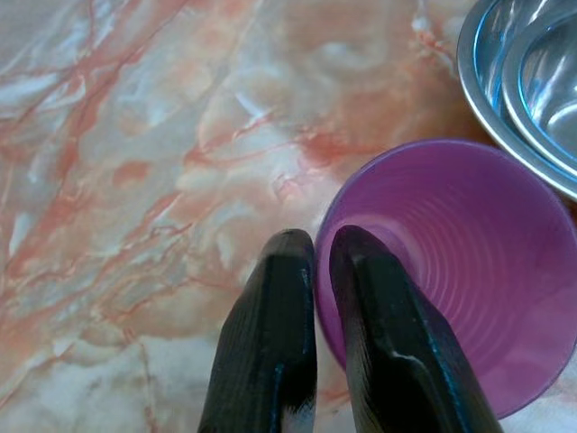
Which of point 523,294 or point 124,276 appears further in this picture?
point 124,276

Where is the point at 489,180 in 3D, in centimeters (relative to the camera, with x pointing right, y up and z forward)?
(6.6, 1.2, 12.0)

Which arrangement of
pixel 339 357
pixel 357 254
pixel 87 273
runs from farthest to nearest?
pixel 87 273, pixel 339 357, pixel 357 254

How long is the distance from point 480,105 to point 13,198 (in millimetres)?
298

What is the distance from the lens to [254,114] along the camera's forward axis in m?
0.24

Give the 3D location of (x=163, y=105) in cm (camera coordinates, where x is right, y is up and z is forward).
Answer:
(-9.3, 8.2, 26.7)

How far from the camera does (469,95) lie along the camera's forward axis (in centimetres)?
17.0

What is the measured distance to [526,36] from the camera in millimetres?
173

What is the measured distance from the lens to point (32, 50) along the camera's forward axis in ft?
1.10

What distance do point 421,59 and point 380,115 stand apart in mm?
53

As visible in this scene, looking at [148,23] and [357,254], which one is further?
[148,23]

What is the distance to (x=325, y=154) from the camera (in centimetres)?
22.0

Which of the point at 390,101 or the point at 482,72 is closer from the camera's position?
the point at 482,72

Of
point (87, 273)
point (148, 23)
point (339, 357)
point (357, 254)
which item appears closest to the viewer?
point (357, 254)

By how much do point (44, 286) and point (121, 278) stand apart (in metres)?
0.05

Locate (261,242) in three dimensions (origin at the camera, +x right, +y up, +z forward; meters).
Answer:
(-0.016, -0.014, 0.203)

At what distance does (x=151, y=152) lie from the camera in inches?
9.82

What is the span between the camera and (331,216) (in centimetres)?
11.6

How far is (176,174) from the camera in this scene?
0.24 metres

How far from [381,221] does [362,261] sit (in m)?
0.09

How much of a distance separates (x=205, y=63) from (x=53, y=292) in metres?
0.19

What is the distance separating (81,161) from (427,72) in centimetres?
24.4

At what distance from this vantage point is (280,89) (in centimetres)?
25.0
